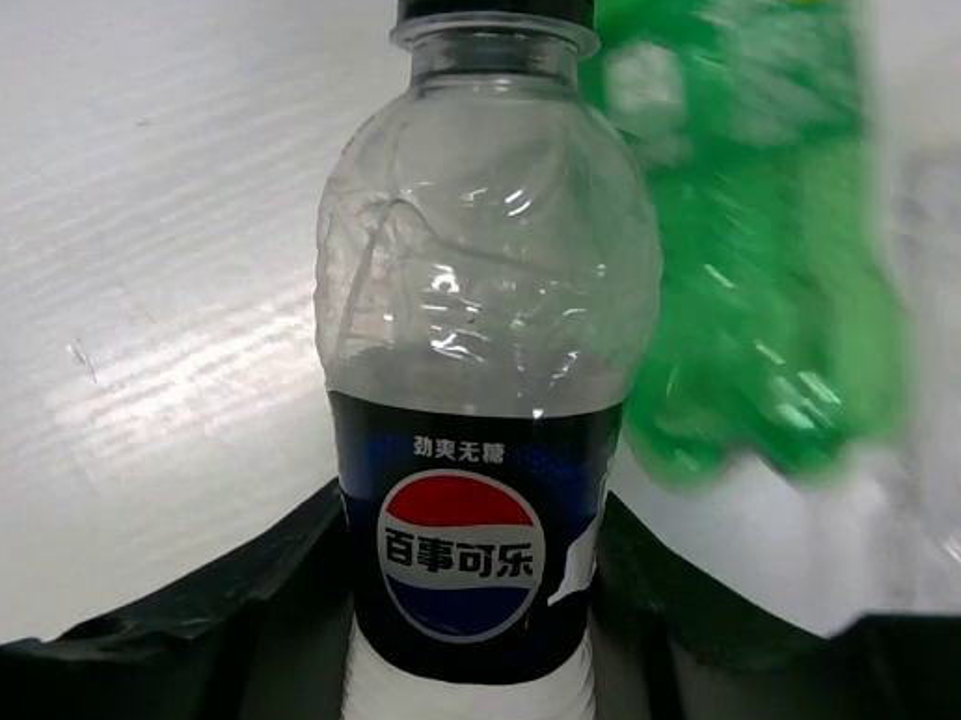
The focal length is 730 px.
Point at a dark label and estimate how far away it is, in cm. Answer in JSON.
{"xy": [472, 510], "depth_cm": 10.3}
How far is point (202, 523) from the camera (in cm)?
18.7
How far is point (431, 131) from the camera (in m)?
0.100
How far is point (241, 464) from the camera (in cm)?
18.5
